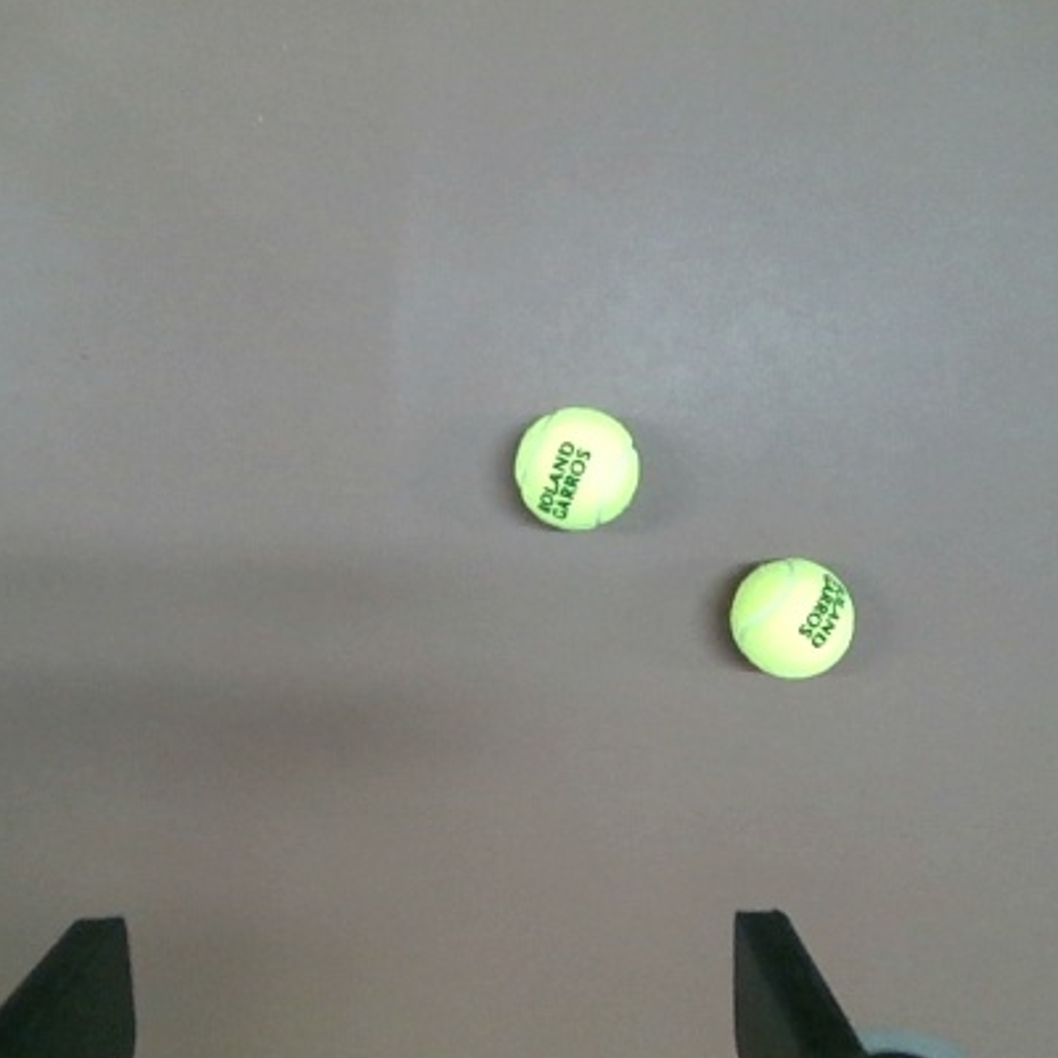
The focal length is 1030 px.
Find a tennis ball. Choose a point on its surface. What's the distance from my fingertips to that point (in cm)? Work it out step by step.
Where the fingertips would meet: pixel (433, 932), depth: about 16.4 cm
Tennis ball: pixel (575, 464), depth: about 54.5 cm
Forward = object depth - fingertip depth = 54.5 - 16.4 = 38.1 cm
Right of the fingertips: about 5.0 cm
Down from the fingertips: about -11.0 cm
Total distance = sqrt(forward^2 + right^2 + down^2) = sqrt(38.1^2 + 5.0^2 + (-11.0)^2) = 40.0 cm
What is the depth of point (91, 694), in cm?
63.1
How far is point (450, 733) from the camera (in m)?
0.631
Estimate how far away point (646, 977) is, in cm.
65.1
